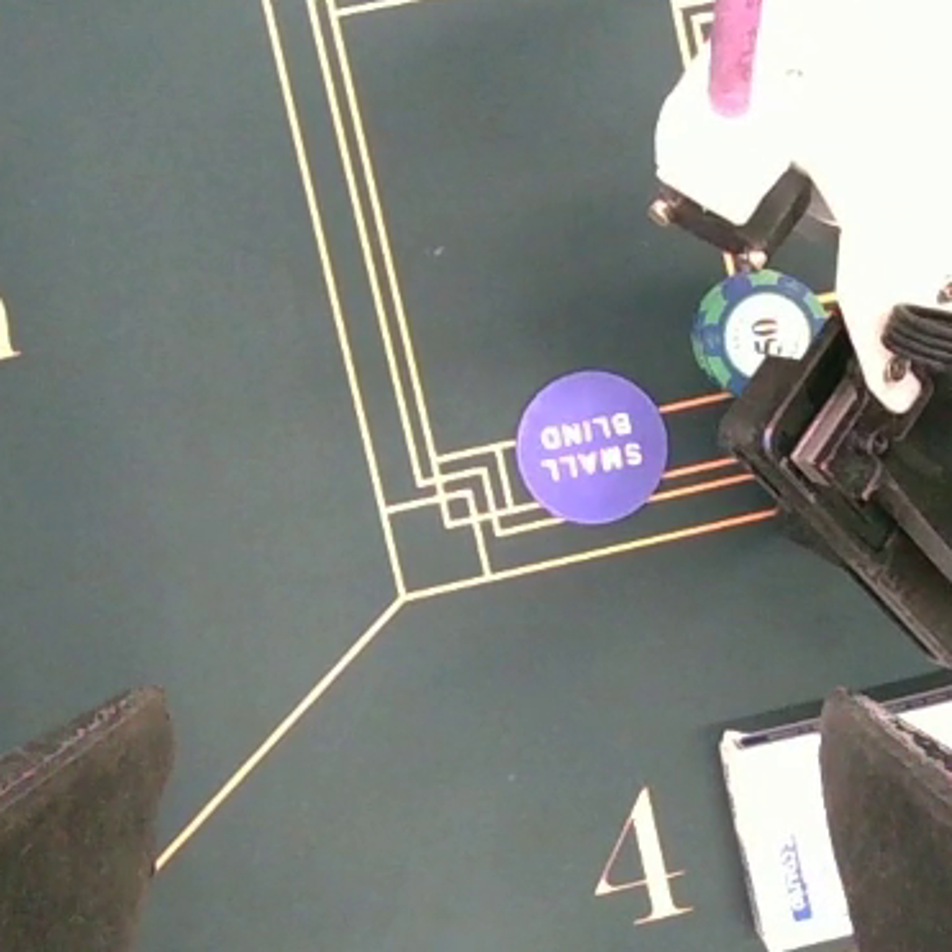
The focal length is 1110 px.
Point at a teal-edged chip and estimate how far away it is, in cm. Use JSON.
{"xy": [758, 316], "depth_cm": 34.1}
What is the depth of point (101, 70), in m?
0.33
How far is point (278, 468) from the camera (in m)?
0.34
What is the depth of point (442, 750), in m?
0.35
